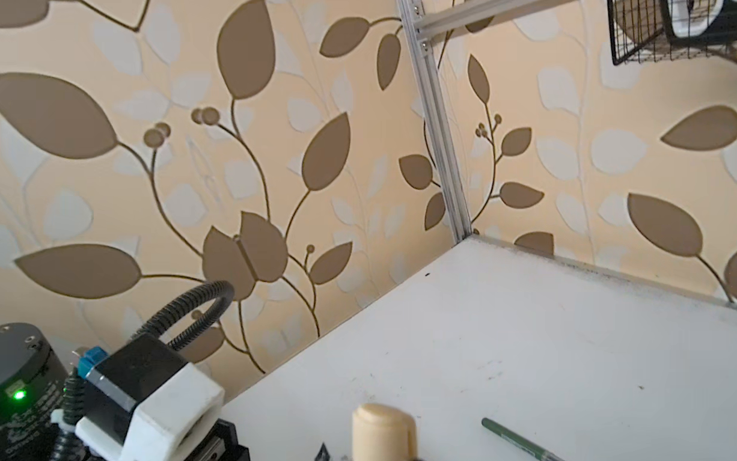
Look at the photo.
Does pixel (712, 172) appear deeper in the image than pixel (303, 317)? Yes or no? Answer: no
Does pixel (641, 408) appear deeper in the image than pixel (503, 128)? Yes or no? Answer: no
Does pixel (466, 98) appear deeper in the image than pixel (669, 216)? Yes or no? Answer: yes
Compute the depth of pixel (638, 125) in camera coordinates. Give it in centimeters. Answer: roughly 55.2 cm
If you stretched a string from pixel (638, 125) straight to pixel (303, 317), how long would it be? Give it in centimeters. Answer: roughly 63.9 cm
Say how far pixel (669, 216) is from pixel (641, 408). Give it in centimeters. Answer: roughly 27.3 cm
